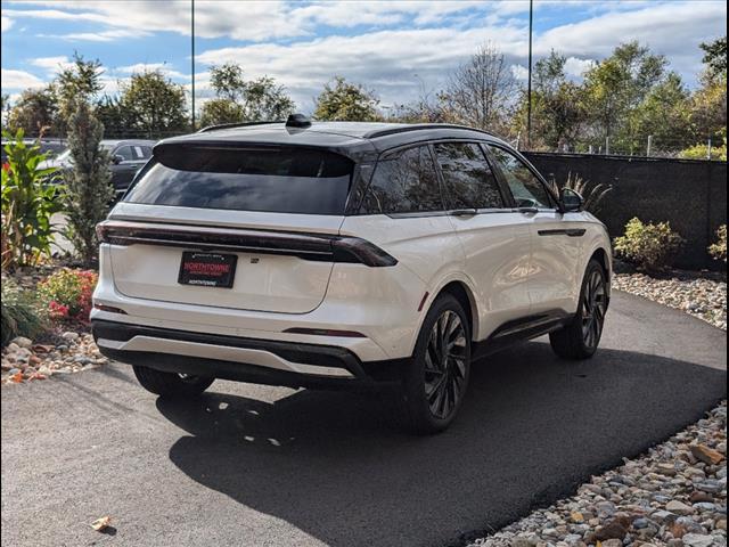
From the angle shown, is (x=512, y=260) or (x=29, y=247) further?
(x=29, y=247)

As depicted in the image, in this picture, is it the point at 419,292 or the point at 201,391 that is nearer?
the point at 419,292

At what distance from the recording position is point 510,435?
17.0 ft

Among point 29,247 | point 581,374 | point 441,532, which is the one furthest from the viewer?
point 29,247

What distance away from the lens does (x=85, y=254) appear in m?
11.2

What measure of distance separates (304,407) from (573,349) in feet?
8.62

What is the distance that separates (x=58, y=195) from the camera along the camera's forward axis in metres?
11.2

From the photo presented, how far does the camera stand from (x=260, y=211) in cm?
441

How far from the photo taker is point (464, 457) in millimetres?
4754

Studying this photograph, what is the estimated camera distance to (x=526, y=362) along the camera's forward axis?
7.21 meters

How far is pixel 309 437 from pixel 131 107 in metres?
5.17

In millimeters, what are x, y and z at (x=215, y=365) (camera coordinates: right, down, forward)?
(-764, 471, 4492)

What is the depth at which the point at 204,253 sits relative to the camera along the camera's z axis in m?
4.47

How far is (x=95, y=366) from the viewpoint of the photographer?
6695mm

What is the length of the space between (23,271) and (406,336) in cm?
722

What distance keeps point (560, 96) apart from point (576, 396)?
18478 mm

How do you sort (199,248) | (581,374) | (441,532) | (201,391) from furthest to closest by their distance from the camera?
(581,374), (201,391), (199,248), (441,532)

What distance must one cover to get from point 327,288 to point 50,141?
23987 mm

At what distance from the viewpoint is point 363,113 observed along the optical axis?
26.9ft

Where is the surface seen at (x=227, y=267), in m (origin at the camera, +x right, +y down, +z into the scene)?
(-0.69, -0.03, 4.43)

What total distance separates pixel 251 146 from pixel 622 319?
580 centimetres

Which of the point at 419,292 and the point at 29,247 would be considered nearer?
the point at 419,292

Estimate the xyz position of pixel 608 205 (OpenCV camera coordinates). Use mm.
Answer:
(3817, -1059, 13664)
